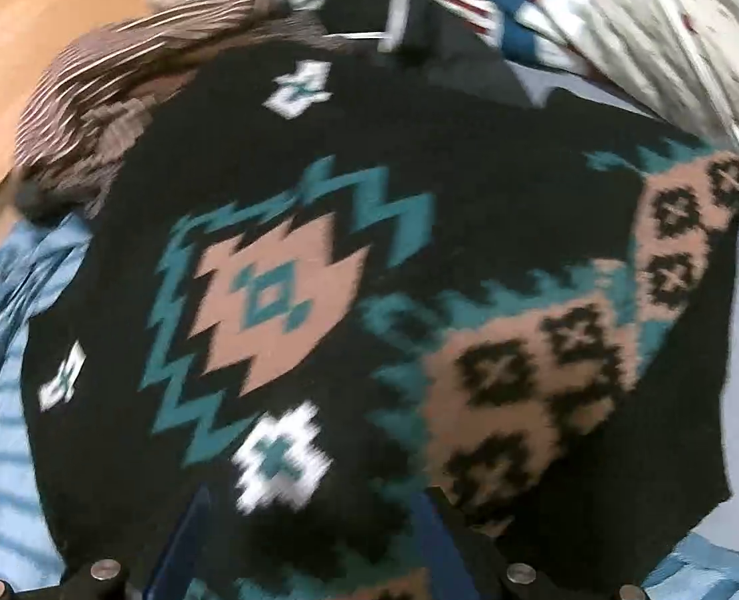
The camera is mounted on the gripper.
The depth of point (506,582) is 68 mm.
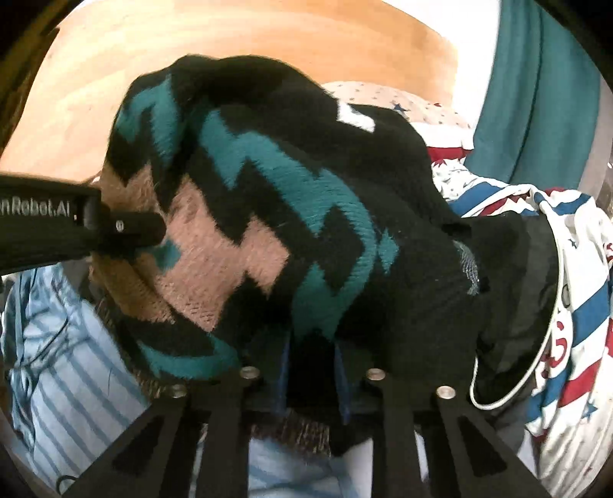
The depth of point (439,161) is 314 mm.
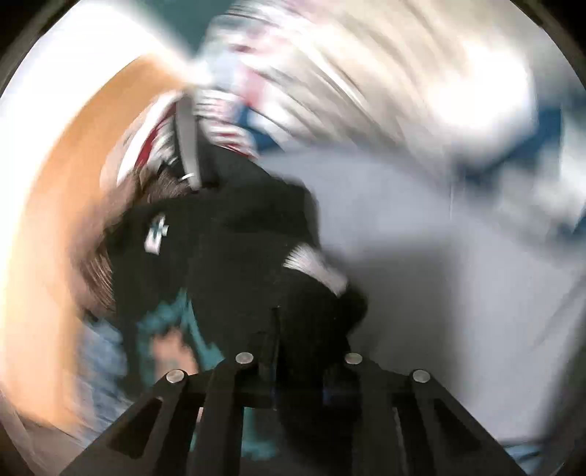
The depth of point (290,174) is 272 mm.
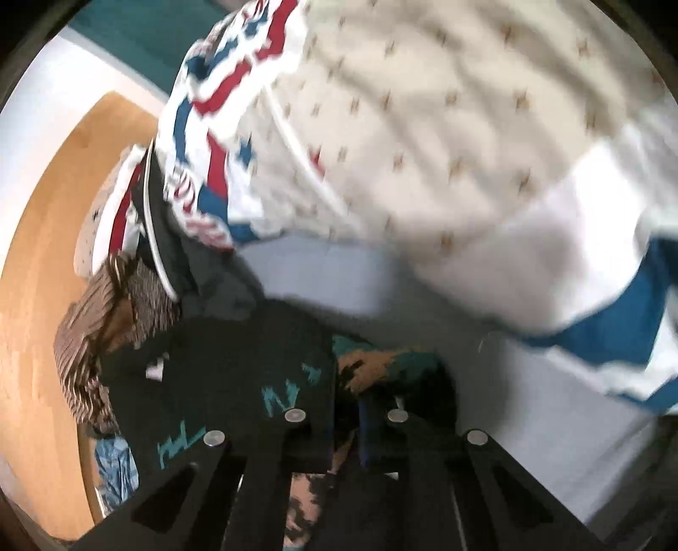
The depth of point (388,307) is 198 mm.
